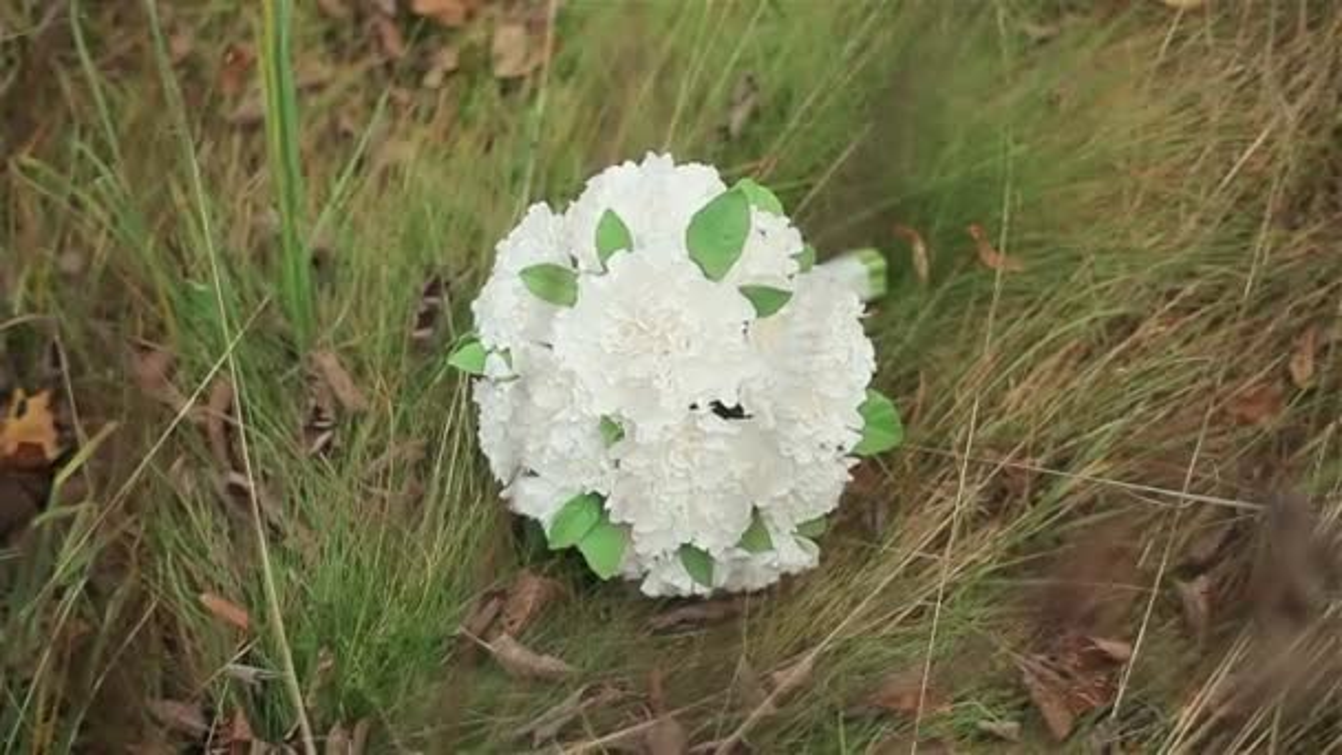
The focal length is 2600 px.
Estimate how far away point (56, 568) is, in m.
1.357
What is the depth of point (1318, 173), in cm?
150.5
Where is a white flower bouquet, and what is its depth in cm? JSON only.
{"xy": [676, 380], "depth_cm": 125.1}
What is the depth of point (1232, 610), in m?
1.355
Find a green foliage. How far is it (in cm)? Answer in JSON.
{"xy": [718, 232], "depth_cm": 126.6}
